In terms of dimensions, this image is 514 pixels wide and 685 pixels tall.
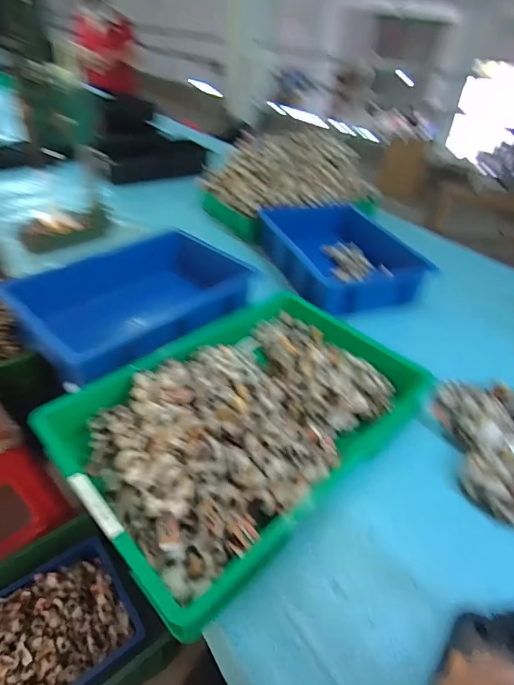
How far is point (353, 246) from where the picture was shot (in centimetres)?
117.8

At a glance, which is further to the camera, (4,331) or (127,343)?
(4,331)

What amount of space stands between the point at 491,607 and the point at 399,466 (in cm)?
20.3

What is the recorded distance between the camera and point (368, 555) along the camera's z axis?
54.8cm

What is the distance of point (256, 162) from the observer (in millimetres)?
1230

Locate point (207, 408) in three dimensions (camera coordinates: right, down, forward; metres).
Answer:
(-0.077, 0.104, 0.643)

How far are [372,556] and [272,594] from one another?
0.148m

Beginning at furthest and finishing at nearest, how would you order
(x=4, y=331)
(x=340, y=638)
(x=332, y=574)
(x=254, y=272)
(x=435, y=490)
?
(x=4, y=331) > (x=254, y=272) > (x=435, y=490) > (x=332, y=574) > (x=340, y=638)

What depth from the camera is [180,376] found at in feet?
2.172

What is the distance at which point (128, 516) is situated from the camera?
528 mm

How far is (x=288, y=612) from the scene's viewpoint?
0.484m

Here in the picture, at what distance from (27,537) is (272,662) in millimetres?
965

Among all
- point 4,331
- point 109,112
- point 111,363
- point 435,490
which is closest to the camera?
point 435,490

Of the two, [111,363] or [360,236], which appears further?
[360,236]

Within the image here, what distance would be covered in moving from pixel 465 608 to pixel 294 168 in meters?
1.154

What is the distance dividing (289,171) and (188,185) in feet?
1.552

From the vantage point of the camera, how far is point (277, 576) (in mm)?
505

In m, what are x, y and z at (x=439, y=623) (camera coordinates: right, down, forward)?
(0.221, 0.341, 0.494)

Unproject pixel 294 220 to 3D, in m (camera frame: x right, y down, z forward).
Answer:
(0.108, -0.353, 1.181)

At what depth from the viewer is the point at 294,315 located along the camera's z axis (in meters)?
0.900

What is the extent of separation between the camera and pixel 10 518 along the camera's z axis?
1274 mm

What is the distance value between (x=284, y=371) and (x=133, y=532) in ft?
1.121

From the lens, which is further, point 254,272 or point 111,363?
point 254,272
